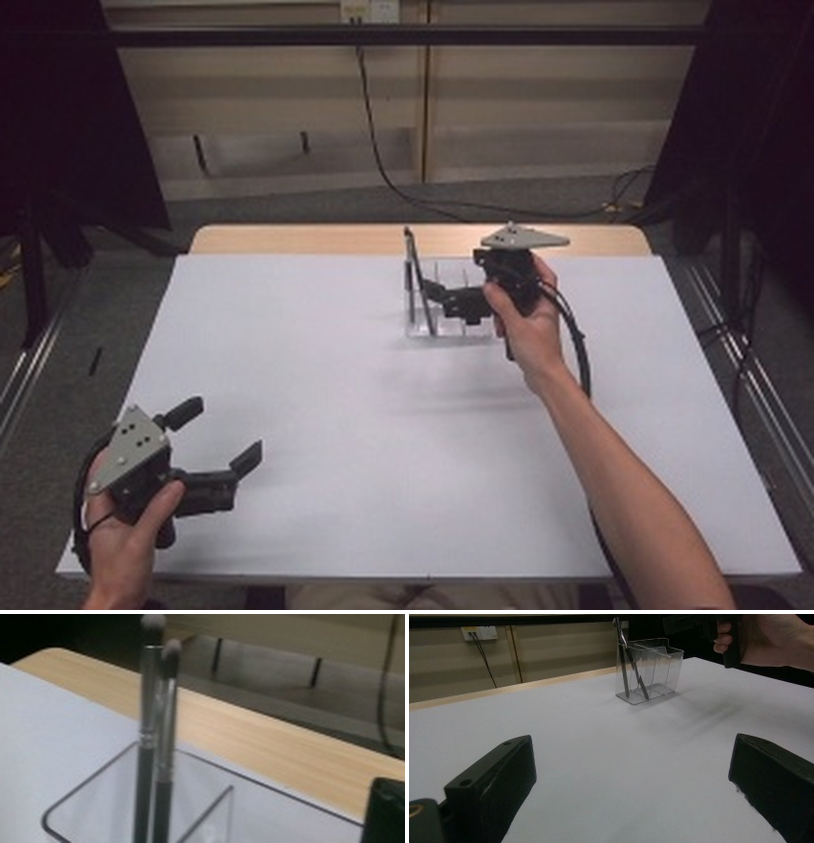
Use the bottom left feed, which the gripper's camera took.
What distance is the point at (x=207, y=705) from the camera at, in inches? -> Approx. 16.5 inches.
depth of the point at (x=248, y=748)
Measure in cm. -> Approx. 35.9 centimeters.
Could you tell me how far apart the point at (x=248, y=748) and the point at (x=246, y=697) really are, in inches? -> Approx. 53.6 inches.
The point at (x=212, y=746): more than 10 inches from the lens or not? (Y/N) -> Y.
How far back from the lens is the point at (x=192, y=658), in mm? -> Approx. 1998 millimeters.
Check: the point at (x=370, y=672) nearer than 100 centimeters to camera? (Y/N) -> N.
